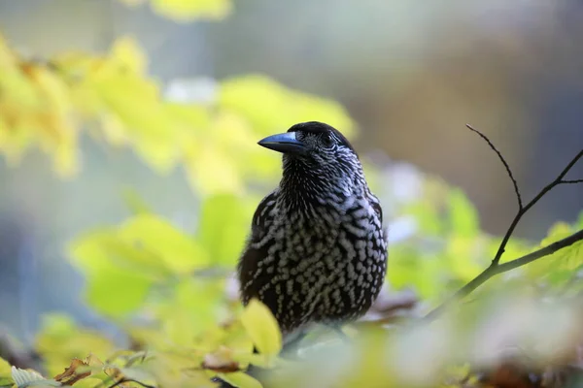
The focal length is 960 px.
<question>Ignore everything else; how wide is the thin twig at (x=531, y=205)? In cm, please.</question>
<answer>0.3 cm</answer>
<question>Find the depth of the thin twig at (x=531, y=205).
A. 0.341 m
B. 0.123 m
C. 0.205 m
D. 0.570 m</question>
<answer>D. 0.570 m</answer>
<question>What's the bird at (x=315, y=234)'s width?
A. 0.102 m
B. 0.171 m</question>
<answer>A. 0.102 m</answer>
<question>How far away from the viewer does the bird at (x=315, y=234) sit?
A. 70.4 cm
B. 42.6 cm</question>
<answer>A. 70.4 cm</answer>
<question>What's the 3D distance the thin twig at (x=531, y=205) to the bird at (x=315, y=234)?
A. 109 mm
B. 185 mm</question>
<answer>B. 185 mm</answer>
